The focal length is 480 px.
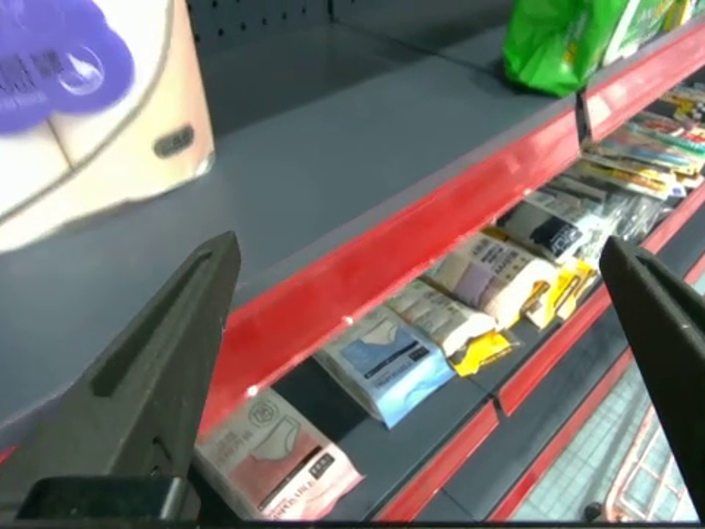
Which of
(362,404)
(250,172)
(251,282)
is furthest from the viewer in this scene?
(362,404)

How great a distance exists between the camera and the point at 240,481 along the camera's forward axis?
0.55 metres

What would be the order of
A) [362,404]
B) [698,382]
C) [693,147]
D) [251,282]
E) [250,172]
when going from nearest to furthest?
[698,382], [251,282], [250,172], [362,404], [693,147]

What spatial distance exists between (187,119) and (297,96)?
0.438 feet

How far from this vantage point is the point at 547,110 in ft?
1.10

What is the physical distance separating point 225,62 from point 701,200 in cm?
97.6

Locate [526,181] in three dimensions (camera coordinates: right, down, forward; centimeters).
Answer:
(12.4, -5.9, 33.6)

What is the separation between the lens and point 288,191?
0.28 metres

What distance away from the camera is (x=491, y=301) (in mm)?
698

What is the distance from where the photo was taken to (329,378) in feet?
2.20

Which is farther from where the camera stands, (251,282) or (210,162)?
(210,162)

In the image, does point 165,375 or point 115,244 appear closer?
point 165,375

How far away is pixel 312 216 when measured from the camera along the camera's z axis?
0.863 feet

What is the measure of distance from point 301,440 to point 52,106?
44.3 cm

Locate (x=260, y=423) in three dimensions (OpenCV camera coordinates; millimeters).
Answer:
(-111, 195, 596)

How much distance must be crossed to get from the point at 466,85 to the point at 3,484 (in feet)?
1.28

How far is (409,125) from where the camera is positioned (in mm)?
337

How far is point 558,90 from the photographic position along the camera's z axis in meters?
0.36

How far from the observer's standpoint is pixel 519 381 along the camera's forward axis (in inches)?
26.33

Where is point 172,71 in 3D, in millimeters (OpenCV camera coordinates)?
(-91, -99, 255)

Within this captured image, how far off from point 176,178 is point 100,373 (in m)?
0.22

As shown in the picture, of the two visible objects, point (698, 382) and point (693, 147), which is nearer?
point (698, 382)

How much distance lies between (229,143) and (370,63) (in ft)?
0.57
